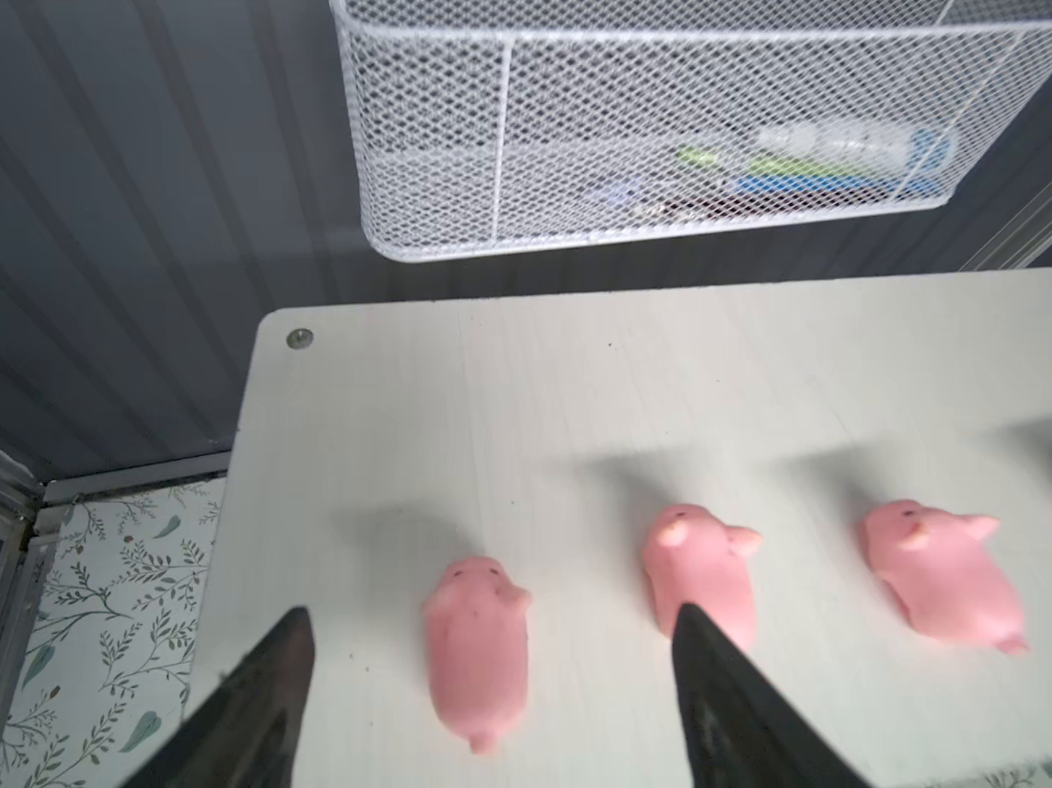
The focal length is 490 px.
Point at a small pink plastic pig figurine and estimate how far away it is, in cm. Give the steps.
Location: (474, 609)
Endpoints: (427, 653), (527, 658)
Span in pixels = sqrt((527 - 427)^2 + (658 - 653)^2) = 100 px
True span ≈ 2.9 cm
Distance from the camera = focal length * true span / span in pixels = 490 * 2.9 / 100 = 14.2 cm
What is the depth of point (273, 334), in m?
0.230
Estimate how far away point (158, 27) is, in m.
0.271
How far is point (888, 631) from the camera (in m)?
0.171
